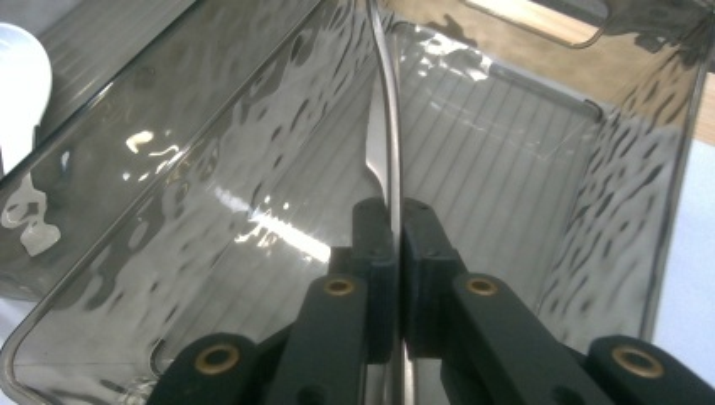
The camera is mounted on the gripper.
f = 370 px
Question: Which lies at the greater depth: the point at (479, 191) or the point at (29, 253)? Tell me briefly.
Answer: The point at (479, 191).

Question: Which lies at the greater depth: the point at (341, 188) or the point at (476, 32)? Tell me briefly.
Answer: The point at (476, 32).

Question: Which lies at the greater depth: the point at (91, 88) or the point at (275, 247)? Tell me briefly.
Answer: The point at (91, 88).

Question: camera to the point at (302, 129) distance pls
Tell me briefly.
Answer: The depth is 19.6 cm.

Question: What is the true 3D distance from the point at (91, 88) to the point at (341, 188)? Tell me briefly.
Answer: Close to 16.4 cm.

